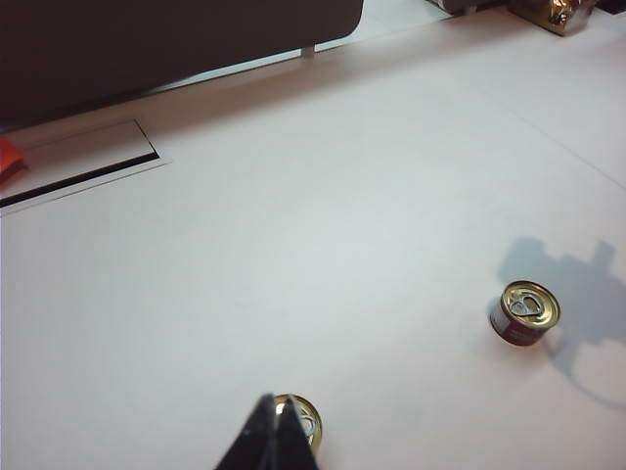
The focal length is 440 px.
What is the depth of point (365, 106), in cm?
69.7
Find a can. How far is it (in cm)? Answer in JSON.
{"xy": [526, 310], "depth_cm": 42.8}
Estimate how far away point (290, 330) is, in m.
0.435
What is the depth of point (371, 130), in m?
0.657
